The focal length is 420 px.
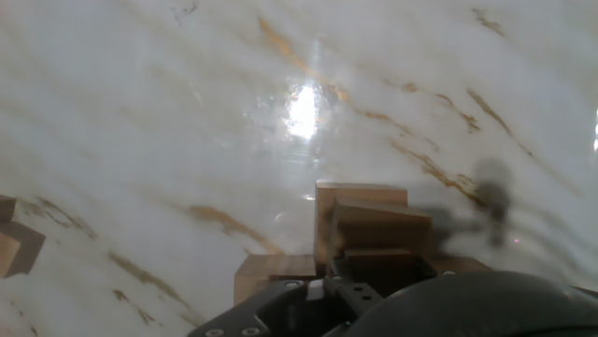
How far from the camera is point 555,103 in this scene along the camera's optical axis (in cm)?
32.9

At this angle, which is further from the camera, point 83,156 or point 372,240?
point 83,156

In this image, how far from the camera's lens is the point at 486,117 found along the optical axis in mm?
330

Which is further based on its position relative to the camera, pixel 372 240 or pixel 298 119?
pixel 298 119

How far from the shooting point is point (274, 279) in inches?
10.49

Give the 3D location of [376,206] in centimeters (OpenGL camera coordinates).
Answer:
(3.6, -1.9, -21.6)

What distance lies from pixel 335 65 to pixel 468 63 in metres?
0.103

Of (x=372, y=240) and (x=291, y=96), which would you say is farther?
(x=291, y=96)

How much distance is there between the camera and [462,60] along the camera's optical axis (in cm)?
32.9

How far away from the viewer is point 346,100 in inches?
13.05

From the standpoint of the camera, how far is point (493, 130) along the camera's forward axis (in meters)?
0.330

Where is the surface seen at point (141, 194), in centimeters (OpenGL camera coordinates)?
(-13.0, -1.9, -33.7)

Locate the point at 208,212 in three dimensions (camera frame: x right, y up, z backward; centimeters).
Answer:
(-7.7, -3.4, -33.6)

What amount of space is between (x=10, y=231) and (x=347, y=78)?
0.281 metres

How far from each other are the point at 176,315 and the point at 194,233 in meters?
0.067

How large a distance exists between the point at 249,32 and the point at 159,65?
75 millimetres

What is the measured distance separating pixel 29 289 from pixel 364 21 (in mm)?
342

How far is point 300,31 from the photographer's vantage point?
33.1 cm

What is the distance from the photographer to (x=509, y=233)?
332mm

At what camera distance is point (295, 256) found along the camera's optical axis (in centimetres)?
33.4

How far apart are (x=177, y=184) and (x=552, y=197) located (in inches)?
11.58
